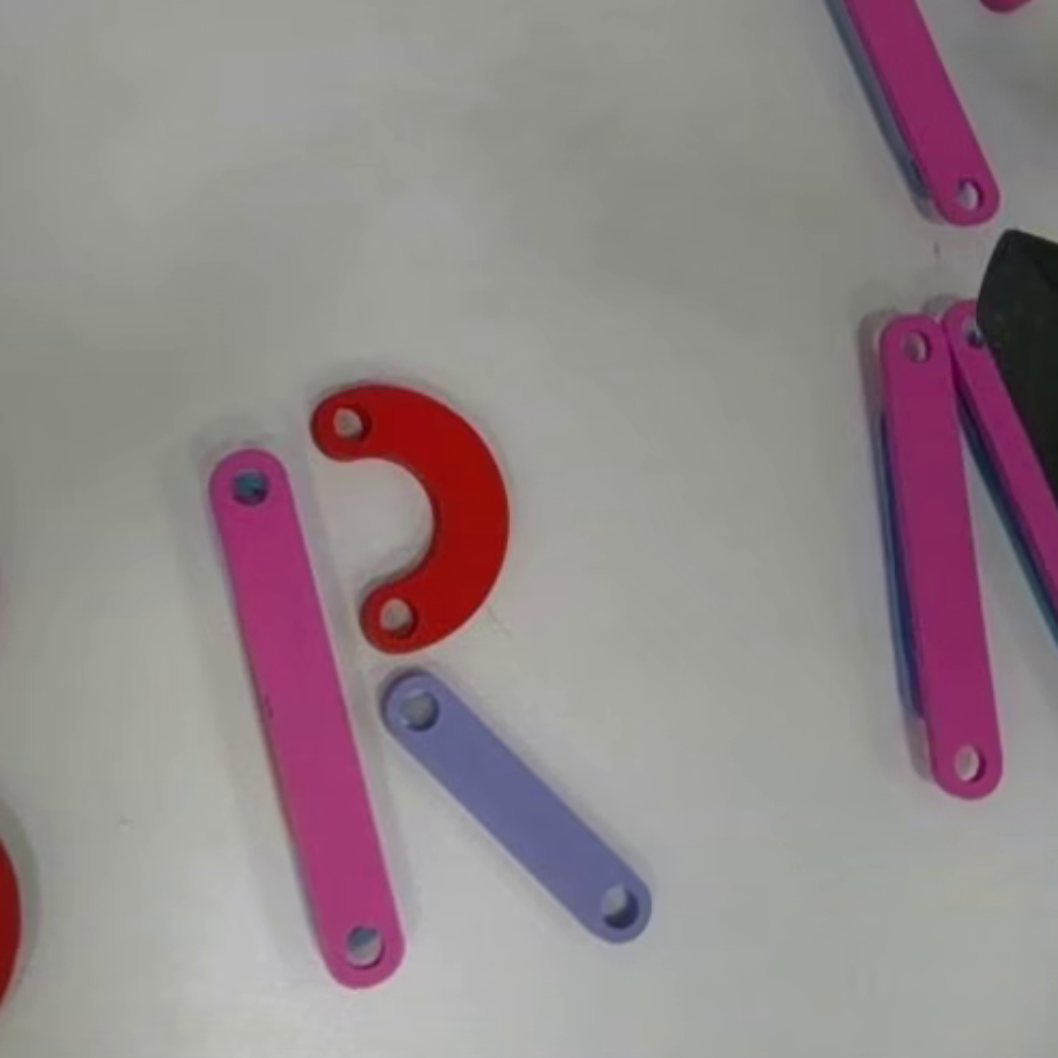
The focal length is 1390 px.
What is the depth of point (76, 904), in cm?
32.9
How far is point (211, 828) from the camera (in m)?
0.338
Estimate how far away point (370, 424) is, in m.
0.361
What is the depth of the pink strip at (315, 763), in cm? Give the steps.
True size ~ 13.0 cm
Edge pixels: (240, 452), (369, 986)
Apparent size = sqrt((369 - 240)**2 + (986 - 452)**2) = 549 px
Distance = focal length * true size / apparent size = 1390 * 13.0 / 549 = 32.9 cm
